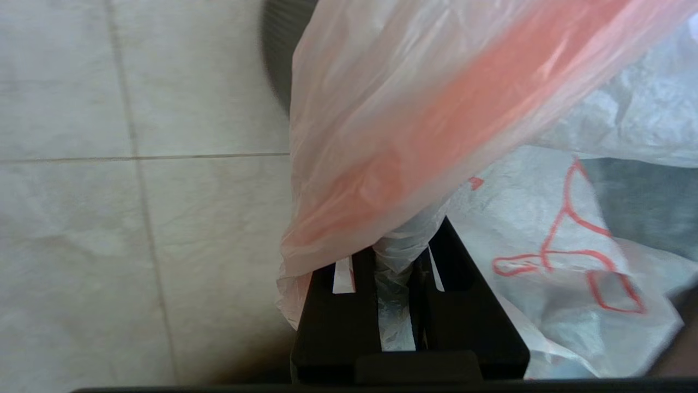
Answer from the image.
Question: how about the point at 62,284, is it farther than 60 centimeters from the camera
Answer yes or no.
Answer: No

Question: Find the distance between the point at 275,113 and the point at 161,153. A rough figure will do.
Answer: Approx. 12 centimeters

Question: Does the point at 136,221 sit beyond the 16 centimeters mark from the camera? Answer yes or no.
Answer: Yes

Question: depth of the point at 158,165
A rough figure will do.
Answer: Approx. 34 centimeters

